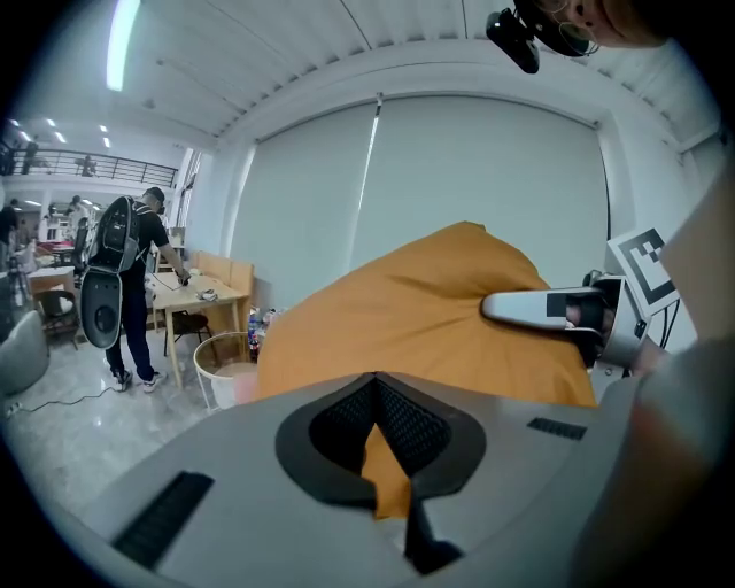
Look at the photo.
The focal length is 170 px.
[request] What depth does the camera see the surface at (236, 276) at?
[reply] 1.491 m.
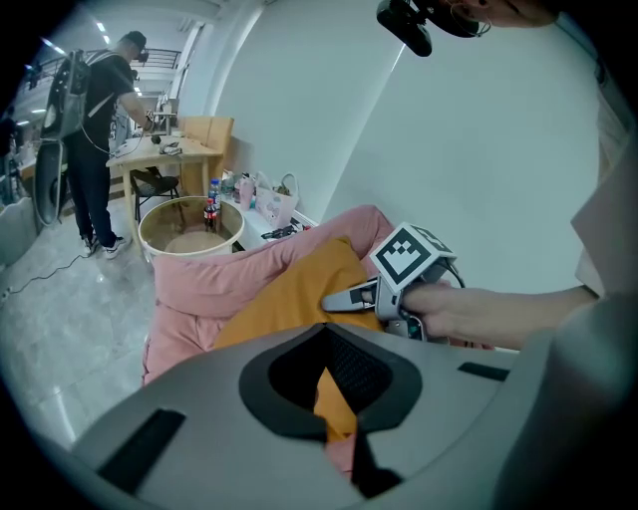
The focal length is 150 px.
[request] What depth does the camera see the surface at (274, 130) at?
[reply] 0.864 m.
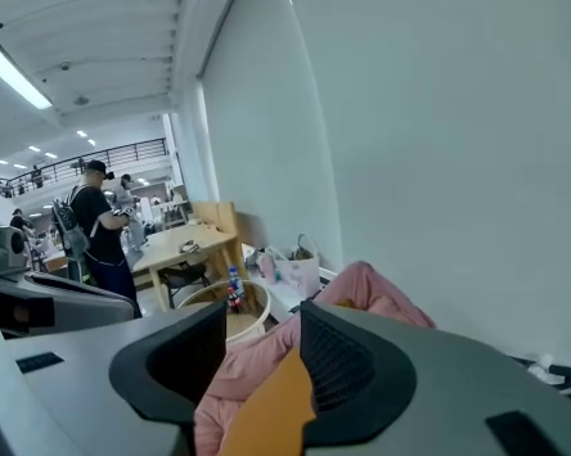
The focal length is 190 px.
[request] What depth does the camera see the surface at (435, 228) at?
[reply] 0.521 m.
